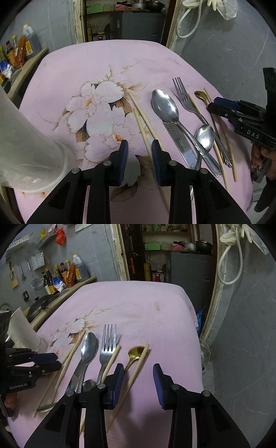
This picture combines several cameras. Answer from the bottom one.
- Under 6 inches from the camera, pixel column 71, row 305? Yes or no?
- no
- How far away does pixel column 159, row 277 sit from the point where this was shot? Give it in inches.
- roughly 56.2 inches
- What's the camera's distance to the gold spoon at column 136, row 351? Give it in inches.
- roughly 5.8 inches
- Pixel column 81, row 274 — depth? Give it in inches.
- roughly 24.1 inches
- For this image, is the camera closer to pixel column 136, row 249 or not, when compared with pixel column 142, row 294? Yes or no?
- no
